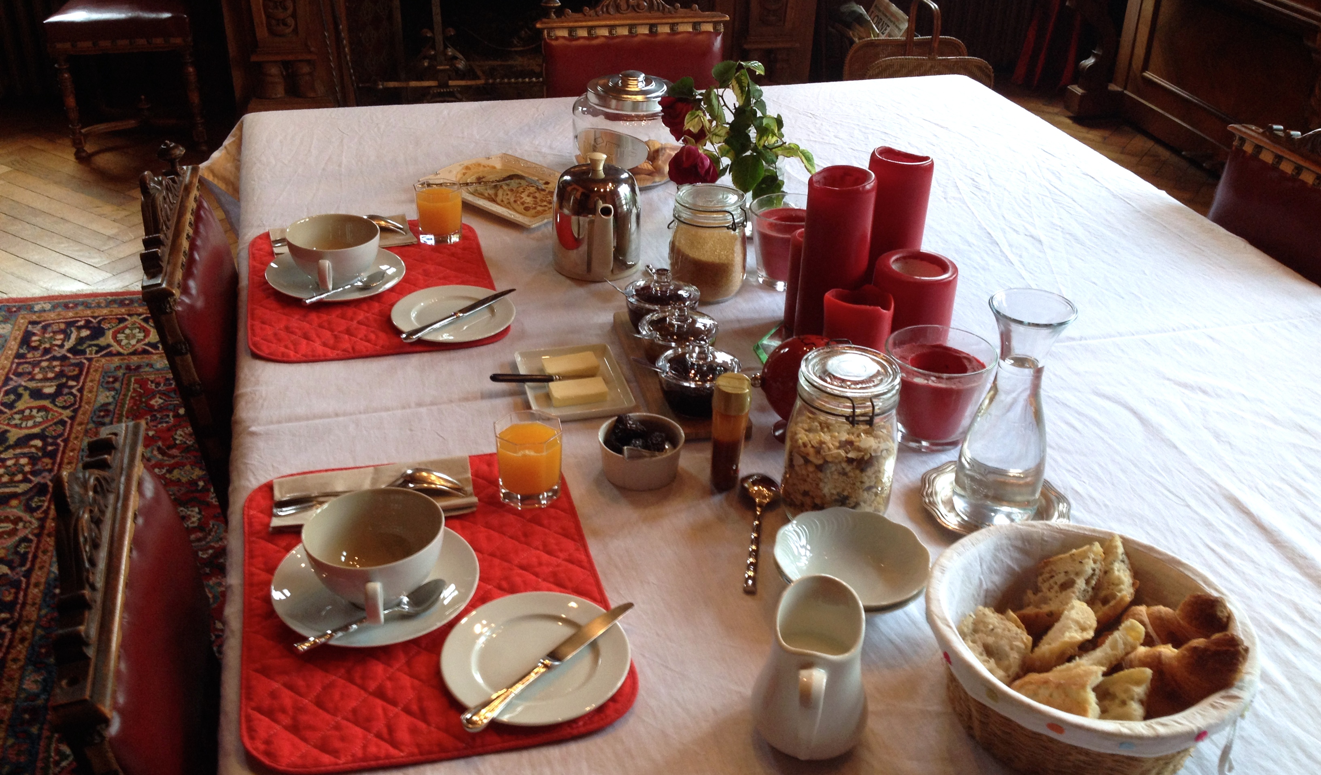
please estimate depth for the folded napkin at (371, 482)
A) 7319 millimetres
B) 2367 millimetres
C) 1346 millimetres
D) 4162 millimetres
C) 1346 millimetres
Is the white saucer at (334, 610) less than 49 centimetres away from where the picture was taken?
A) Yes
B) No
B) No
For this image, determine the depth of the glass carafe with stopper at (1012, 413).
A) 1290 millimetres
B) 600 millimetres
A) 1290 millimetres
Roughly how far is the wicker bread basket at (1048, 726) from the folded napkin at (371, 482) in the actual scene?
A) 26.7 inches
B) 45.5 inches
A) 26.7 inches
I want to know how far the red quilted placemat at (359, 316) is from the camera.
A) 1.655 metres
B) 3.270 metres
A) 1.655 metres
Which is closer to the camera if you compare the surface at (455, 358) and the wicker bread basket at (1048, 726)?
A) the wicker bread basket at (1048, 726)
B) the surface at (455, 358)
A) the wicker bread basket at (1048, 726)
